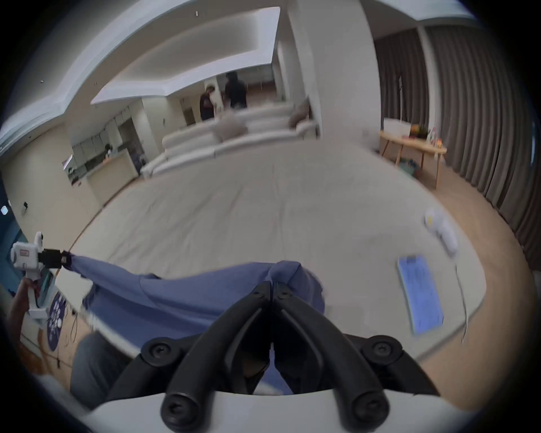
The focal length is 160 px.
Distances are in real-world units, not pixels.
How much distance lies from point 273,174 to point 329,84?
1.54m

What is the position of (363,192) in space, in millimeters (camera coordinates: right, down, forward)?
(271, -71, 411)

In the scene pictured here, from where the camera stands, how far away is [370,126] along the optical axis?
4.955ft

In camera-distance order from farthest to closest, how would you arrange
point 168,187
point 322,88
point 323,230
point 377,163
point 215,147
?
point 215,147
point 322,88
point 168,187
point 377,163
point 323,230

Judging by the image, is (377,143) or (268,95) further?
(268,95)

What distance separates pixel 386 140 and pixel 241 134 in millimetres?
1990

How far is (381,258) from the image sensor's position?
0.820 ft

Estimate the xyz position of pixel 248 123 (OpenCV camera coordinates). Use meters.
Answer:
(-0.329, -1.421, 2.183)

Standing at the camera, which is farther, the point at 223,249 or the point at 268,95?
the point at 268,95

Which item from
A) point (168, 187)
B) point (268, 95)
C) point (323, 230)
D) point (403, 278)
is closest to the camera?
point (403, 278)

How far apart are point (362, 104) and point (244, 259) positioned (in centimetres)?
205.7

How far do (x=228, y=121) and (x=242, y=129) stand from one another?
24.7 centimetres

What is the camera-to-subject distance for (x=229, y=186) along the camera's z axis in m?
0.58

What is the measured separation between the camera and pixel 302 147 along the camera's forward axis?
2.761ft

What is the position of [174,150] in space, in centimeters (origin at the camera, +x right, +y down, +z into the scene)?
(-166.5, -115.0, 232.4)

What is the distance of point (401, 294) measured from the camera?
7.42 inches

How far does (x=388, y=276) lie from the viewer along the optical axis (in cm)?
21.9

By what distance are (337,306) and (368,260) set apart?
107 mm

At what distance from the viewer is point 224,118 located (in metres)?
2.08

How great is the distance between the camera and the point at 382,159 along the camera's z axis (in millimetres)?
570

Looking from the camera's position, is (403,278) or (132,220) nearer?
(403,278)

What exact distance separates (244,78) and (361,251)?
6181 millimetres

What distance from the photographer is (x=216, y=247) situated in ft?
1.16
